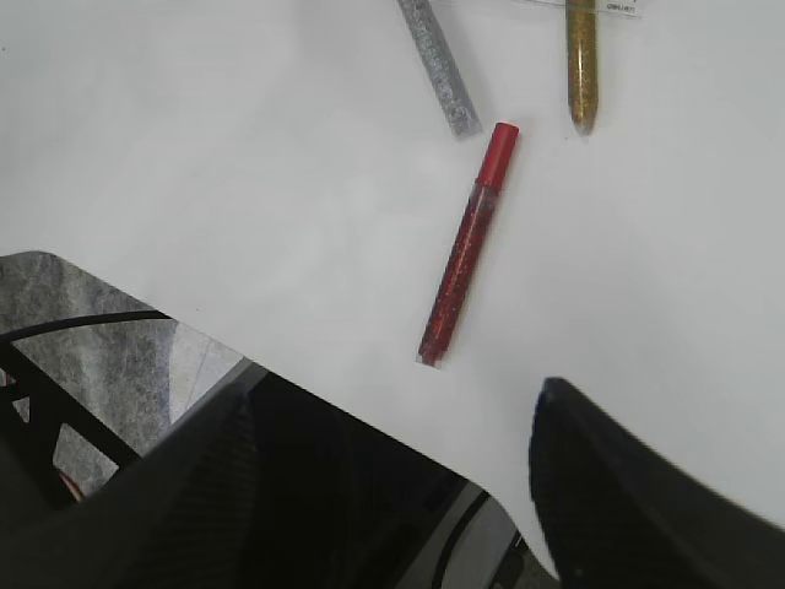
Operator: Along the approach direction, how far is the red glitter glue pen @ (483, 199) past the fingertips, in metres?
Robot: roughly 0.192 metres
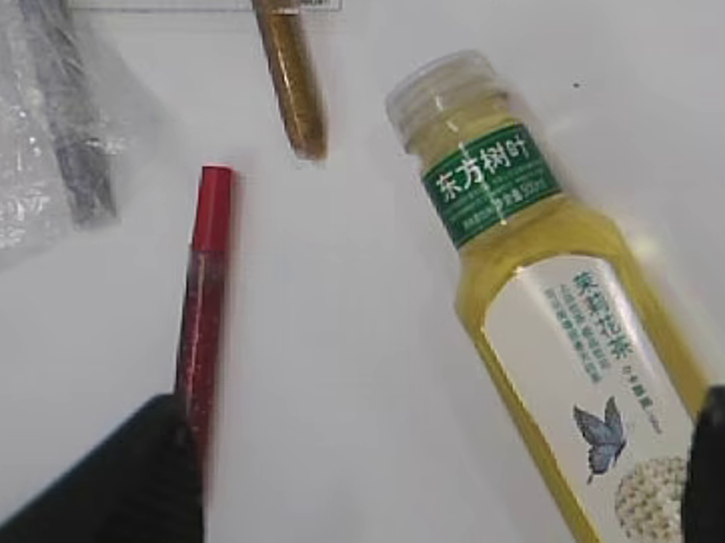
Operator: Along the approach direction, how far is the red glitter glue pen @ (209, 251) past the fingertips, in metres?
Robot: roughly 0.230 metres
